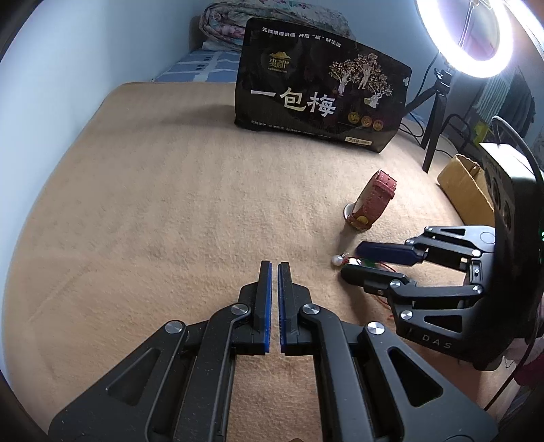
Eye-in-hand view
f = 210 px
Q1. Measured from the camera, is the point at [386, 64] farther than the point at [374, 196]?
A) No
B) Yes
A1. B

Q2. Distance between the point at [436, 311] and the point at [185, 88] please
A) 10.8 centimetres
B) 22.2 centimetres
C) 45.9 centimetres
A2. C

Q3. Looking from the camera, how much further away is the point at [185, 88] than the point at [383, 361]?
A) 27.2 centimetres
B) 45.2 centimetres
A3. A

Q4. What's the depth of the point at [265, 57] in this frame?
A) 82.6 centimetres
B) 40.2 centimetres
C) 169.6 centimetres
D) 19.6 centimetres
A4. D

